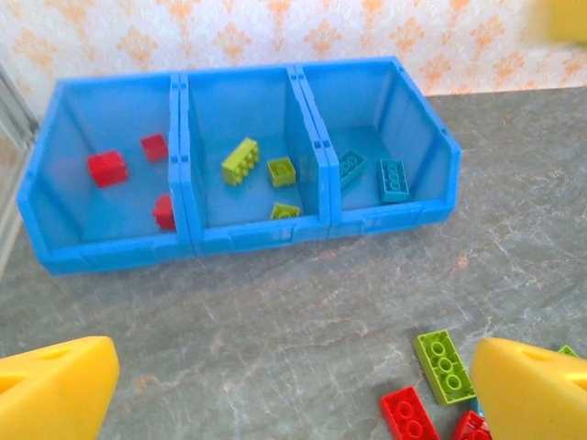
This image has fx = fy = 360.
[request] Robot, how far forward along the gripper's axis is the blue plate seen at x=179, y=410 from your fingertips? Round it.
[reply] blue plate not found
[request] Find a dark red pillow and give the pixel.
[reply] no dark red pillow in view
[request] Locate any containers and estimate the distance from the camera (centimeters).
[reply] x=257, y=233, 39 cm
